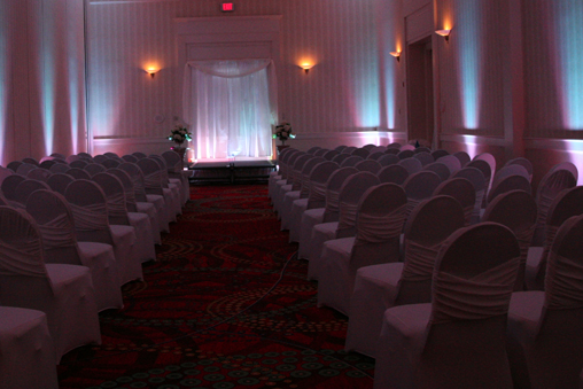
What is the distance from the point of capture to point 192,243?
7.44 meters

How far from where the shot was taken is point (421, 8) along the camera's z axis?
39.9ft

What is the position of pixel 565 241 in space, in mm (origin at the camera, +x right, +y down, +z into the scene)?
(968, 160, 2509)

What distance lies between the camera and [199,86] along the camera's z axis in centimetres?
1629

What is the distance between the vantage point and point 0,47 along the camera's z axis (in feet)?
31.1

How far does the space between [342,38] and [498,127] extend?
7.94m

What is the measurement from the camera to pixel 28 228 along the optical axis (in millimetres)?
3303

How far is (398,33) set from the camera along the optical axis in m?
13.9

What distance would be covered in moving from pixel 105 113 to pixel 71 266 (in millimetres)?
12364

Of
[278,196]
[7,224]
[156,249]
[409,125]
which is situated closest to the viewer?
[7,224]

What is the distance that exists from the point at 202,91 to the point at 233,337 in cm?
1285

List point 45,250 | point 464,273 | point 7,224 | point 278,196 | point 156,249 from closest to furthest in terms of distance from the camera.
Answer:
point 464,273
point 7,224
point 45,250
point 156,249
point 278,196

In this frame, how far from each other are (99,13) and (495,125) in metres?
10.4

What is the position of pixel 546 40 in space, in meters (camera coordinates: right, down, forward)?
(2.83, -1.73, 7.57)

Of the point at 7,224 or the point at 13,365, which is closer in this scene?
the point at 13,365

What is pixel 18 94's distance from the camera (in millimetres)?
10379

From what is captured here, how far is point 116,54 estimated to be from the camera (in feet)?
51.2

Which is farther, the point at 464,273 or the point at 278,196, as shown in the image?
the point at 278,196

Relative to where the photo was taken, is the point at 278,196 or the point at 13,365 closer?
the point at 13,365

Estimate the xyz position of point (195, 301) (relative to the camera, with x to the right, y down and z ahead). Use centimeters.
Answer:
(-73, 80, 502)

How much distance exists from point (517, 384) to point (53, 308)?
232 cm

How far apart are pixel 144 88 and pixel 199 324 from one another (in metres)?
12.2

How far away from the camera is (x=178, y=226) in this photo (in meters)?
8.72
